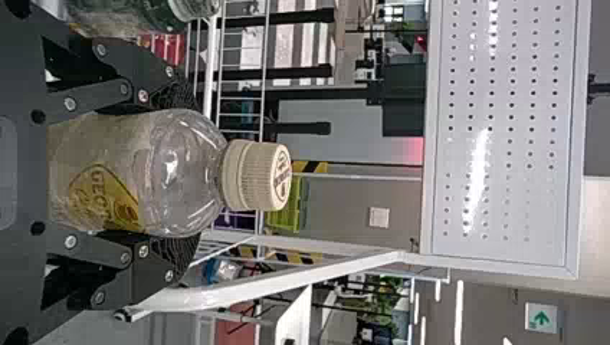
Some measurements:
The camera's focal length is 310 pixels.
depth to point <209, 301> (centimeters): 24.1
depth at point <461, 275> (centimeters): 188.8
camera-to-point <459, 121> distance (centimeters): 42.3
